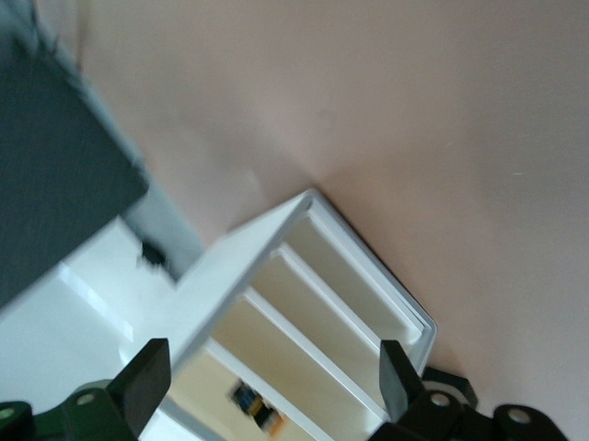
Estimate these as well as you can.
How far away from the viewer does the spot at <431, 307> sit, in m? ~0.49 m
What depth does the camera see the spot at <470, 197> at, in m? ~0.33 m
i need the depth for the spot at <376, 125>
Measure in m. ~0.34 m
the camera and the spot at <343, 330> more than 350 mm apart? yes
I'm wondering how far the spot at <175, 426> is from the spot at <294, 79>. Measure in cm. ~35 cm
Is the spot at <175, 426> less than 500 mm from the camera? yes
